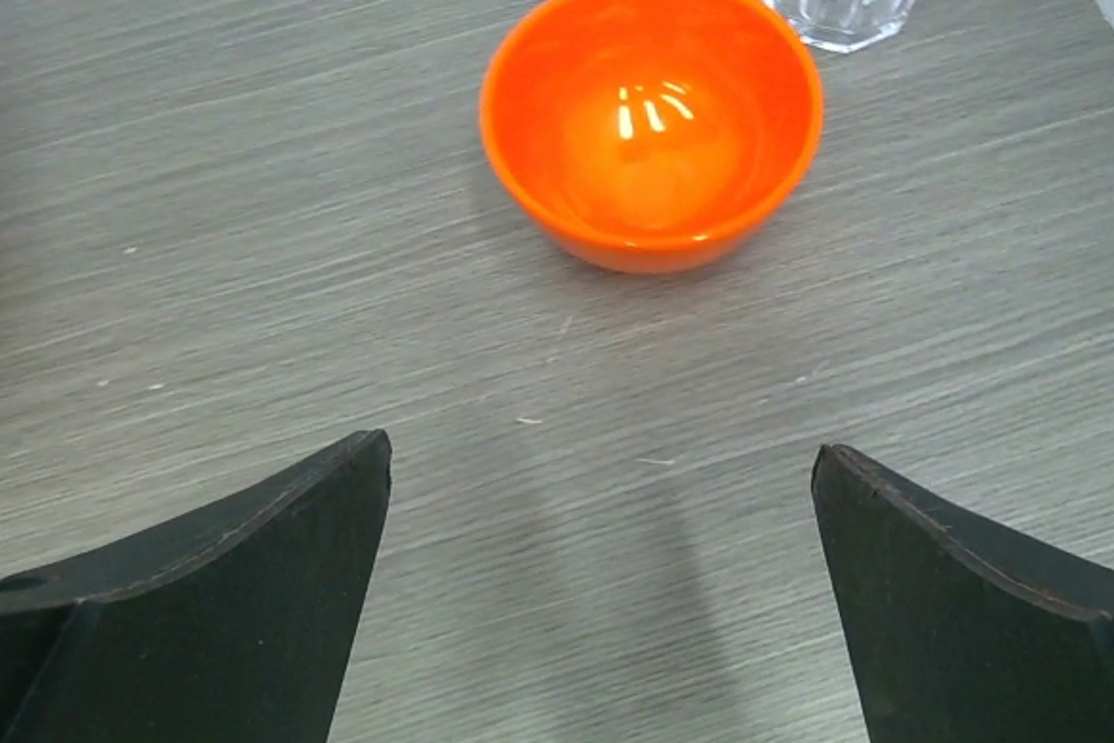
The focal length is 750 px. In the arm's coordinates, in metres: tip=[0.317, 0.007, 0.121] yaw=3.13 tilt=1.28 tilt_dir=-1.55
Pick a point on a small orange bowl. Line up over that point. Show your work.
Small orange bowl: at (650, 103)
Where the gripper would land: (631, 549)
Offset right in the image ~ 0.009 m
Offset up in the image ~ 0.157 m
Image right, in the arm's axes = (cos(yaw), sin(yaw)) = (cos(3.13), sin(3.13)) = (-1.000, 0.012)
Image up, in the arm's axes = (-sin(yaw), cos(yaw)) = (-0.012, -1.000)
Move = offset right * image right + offset up * image up = 0.009 * (-1.000, 0.012) + 0.157 * (-0.012, -1.000) = (-0.011, -0.157) m
New position = tip + move = (0.317, 0.007) + (-0.011, -0.157) = (0.306, -0.150) m
Distance to move = sqrt((-0.011)**2 + (-0.157)**2) = 0.157 m
Lined up already (within 0.02 m)? 0.157 >= 0.02, so no
